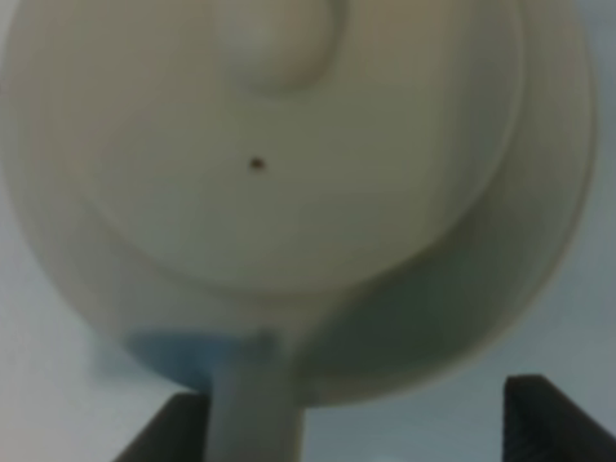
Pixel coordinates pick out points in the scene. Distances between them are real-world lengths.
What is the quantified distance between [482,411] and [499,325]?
0.019m

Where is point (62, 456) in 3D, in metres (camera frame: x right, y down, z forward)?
(-0.052, 0.048, 0.169)

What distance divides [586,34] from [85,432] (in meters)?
0.136

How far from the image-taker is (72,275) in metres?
0.164

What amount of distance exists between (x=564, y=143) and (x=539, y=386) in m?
0.069

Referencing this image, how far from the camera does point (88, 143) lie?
159 millimetres

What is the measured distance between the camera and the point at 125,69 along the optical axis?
0.158 m

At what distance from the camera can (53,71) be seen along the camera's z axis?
160mm

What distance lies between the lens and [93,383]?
0.169m

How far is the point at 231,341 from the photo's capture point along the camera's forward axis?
0.514ft

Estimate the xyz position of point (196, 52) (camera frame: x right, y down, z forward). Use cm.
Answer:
(-2.2, -3.6, 15.7)

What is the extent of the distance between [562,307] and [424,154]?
4.5 cm

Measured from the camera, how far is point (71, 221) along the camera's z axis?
0.529 ft

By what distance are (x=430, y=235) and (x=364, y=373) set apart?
3.1 cm

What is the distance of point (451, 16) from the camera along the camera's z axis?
15.9 cm

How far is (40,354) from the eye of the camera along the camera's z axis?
6.67 inches

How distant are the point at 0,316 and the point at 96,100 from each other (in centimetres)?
5.1

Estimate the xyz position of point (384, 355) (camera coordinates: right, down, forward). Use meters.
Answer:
(0.016, 0.025, 0.160)
